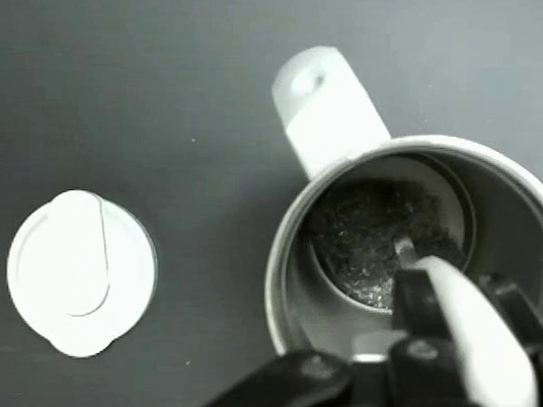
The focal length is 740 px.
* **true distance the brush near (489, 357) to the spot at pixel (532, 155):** 32 cm
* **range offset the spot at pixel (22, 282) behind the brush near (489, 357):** 33 cm
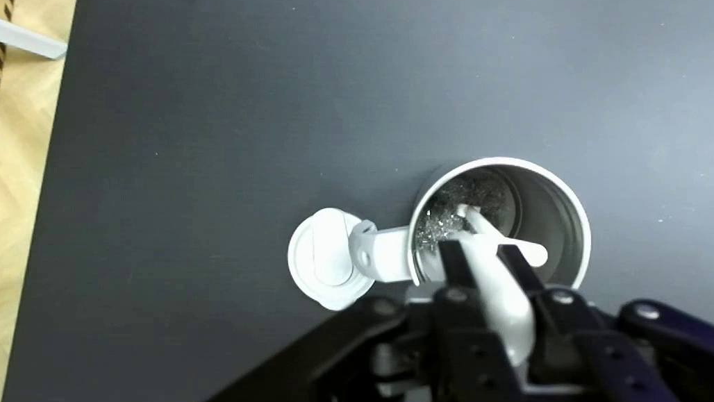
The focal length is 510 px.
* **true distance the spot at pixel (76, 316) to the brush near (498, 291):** 54 cm
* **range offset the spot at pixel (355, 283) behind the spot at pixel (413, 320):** 35 cm
